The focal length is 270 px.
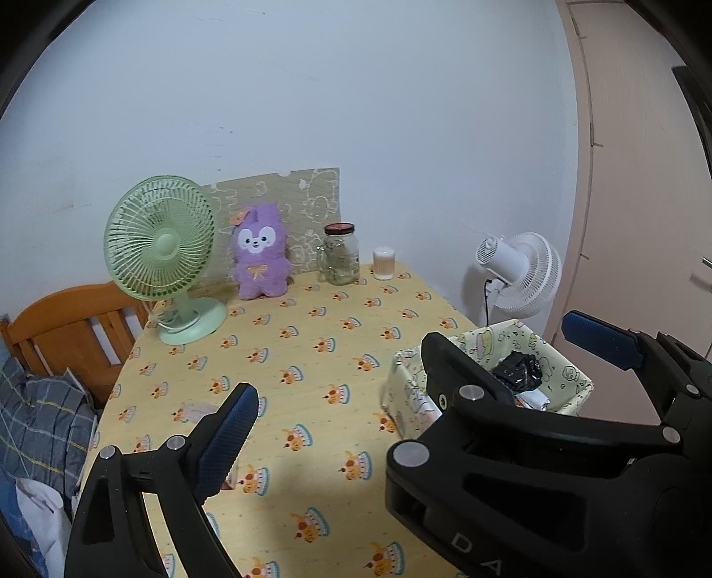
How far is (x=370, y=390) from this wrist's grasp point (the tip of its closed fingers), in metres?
0.257

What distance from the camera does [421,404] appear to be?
22.9cm

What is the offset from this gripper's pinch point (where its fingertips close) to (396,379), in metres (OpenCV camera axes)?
(0.040, 0.038, 0.149)

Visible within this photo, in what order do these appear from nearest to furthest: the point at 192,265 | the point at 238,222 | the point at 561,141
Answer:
the point at 192,265
the point at 238,222
the point at 561,141

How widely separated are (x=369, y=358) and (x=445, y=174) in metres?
0.614

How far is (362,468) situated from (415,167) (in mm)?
735

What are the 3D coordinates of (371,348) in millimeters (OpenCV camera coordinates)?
(21, 64, 457)

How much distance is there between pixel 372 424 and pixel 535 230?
1045mm

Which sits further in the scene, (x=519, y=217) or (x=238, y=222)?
(x=519, y=217)

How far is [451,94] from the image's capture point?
0.594 meters

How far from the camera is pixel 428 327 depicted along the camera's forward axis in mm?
503

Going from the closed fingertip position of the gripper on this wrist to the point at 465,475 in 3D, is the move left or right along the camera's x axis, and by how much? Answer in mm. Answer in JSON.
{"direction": "right", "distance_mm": 22}

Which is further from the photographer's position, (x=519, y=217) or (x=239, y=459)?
(x=519, y=217)

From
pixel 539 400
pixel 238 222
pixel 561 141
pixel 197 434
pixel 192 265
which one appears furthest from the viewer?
pixel 561 141

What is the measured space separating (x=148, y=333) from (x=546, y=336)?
5.388 ft

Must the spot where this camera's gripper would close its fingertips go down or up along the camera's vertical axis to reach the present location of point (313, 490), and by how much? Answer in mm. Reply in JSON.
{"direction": "down", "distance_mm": 157}

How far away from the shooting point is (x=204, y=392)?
14.38 inches

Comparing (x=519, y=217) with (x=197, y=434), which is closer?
(x=197, y=434)

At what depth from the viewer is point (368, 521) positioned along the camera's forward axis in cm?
21.3

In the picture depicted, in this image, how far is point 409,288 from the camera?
2.120ft

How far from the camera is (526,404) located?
278 mm

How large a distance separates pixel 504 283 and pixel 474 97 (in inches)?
24.32

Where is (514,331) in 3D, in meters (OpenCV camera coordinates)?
(0.215, 0.029, 0.336)

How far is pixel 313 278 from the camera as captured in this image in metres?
0.709

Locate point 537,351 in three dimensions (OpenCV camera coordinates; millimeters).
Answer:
(230, 53, 297)

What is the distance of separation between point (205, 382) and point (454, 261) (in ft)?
2.658

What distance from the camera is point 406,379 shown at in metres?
0.255
